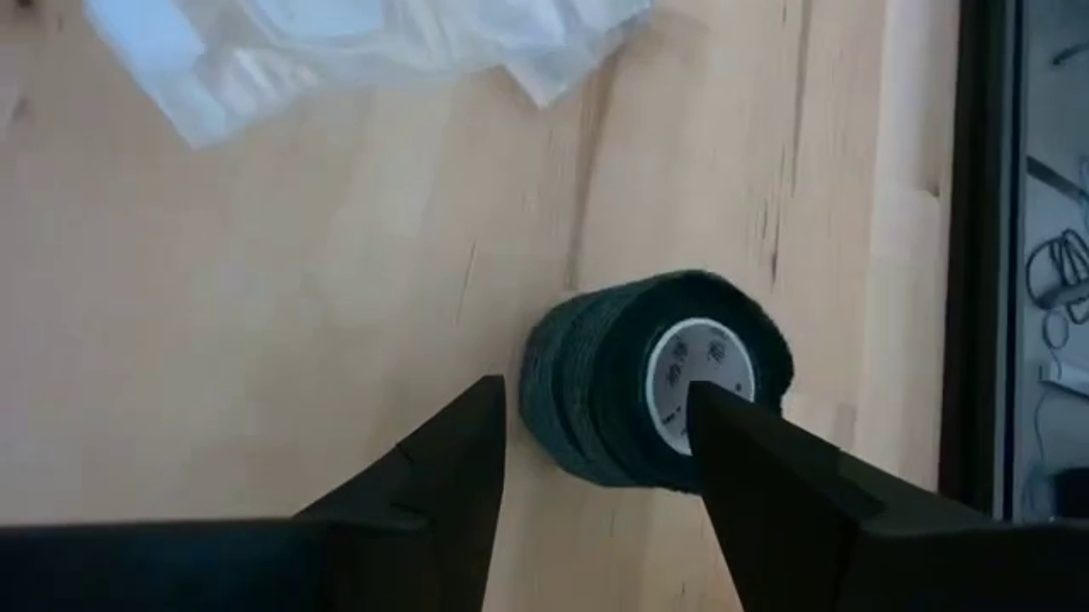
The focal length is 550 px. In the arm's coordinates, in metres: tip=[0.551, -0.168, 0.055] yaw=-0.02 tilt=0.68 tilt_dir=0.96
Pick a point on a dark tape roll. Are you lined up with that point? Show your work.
Dark tape roll: pixel (644, 385)
Where the gripper would land, going straight down: (549, 402)
Offset right in the image ≈ 0.013 m
Offset up in the image ≈ 0.004 m
Image right, in the arm's axes = (cos(yaw), sin(yaw)) = (cos(-0.02), sin(-0.02)) = (1.000, -0.020)
Image up, in the arm's axes = (-sin(yaw), cos(yaw)) = (0.020, 1.000)
Move = offset right * image right + offset up * image up = 0.013 * (1.000, -0.020) + 0.004 * (0.020, 1.000) = (0.013, 0.004) m
Goal = tip + move = (0.551, -0.168) + (0.013, 0.004) = (0.564, -0.164) m
Length of the move = sqrt(0.013^2 + 0.004^2) = 0.014 m
Lined up (within 0.02 m)? 0.014 < 0.02, so yes
